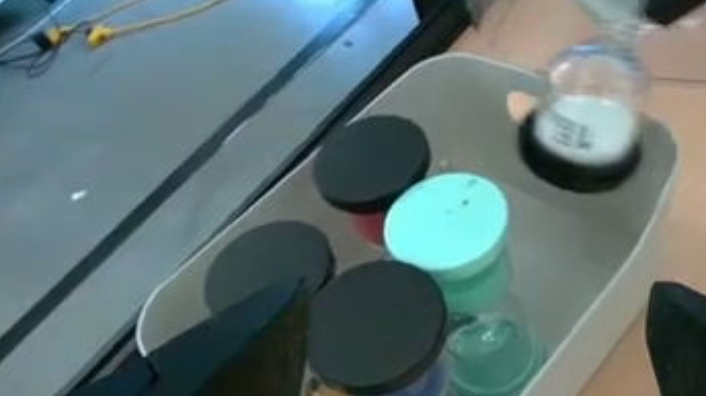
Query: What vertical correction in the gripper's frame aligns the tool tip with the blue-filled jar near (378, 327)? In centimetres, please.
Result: down: 5.3 centimetres
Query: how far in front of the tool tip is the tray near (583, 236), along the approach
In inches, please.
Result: 8.3 inches
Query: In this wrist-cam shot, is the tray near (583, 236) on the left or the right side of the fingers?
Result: right
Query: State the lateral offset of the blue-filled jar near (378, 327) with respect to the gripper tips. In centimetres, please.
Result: left: 2.1 centimetres
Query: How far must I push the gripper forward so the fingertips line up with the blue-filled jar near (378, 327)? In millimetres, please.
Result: 81 millimetres
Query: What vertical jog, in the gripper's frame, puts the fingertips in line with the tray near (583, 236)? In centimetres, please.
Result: down: 8.0 centimetres
